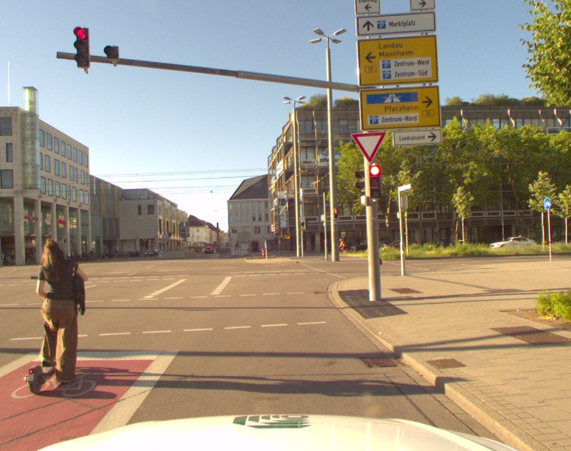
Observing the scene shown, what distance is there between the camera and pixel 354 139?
37.7 ft

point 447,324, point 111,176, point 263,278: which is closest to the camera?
point 447,324

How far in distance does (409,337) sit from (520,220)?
71.0 meters

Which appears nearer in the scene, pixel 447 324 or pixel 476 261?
pixel 447 324

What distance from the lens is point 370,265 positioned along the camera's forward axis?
25643 mm

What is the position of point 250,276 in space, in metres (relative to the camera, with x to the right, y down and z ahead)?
(-1.53, 2.19, 19.73)

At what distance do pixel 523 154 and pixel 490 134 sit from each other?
11503mm

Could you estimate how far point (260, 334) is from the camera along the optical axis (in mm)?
7580

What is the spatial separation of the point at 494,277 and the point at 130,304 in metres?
11.7

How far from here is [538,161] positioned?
200ft

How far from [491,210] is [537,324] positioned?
222ft

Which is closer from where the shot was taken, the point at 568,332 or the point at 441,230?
the point at 568,332

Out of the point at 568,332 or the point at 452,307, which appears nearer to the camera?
the point at 568,332

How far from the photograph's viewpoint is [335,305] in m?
10.8

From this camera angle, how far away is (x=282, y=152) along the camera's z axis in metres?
70.1

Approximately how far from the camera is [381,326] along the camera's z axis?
8.05 metres

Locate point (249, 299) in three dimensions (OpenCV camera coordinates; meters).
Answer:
(-0.94, 1.91, 11.88)

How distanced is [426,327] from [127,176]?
1164 inches

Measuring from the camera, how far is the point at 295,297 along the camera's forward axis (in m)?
12.4

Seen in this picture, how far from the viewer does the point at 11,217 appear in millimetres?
64135

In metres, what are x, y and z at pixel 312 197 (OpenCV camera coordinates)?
(3.85, -3.92, 67.28)

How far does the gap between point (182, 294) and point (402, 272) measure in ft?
31.2

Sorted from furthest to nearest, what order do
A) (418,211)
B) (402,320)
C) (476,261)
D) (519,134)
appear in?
(418,211) > (519,134) > (476,261) > (402,320)
